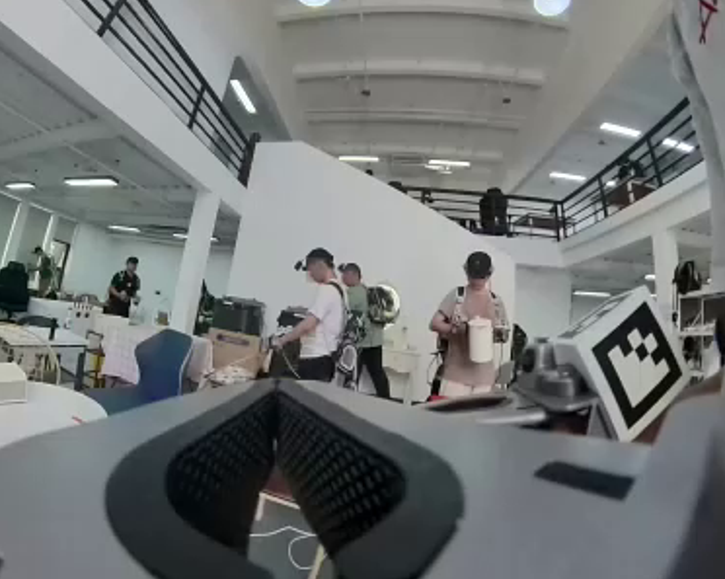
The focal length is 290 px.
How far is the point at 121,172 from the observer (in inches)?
121.79

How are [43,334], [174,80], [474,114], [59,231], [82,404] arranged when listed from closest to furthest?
1. [82,404]
2. [43,334]
3. [174,80]
4. [59,231]
5. [474,114]

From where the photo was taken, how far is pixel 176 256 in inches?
203.78

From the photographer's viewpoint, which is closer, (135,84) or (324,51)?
(135,84)

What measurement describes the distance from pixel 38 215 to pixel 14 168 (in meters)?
1.563

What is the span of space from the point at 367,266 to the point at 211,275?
3.625 m

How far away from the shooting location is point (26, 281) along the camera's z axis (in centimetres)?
285.8

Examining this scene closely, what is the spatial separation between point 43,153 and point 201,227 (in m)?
2.790

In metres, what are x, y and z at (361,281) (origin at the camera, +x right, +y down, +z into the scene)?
(-0.009, -0.102, 4.032)

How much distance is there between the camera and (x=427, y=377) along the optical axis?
12.402ft

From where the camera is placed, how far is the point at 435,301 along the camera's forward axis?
4052 mm

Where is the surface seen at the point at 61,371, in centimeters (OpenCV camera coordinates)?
(-240.2, 83.3, 164.0)

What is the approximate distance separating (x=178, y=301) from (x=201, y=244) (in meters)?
0.770

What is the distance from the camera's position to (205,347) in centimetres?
236.0

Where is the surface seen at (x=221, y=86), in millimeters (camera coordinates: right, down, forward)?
(-1896, -2916, 3240)

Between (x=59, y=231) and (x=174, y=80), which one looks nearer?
(x=174, y=80)

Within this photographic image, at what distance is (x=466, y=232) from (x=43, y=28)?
193.54 inches

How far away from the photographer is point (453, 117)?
6.602m

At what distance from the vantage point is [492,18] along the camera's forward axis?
4.113 meters

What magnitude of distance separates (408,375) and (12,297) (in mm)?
6097

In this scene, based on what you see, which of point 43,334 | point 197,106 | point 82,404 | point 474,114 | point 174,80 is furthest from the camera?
point 474,114

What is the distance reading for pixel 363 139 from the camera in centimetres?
773.3

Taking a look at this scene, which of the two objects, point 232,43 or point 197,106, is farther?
point 232,43
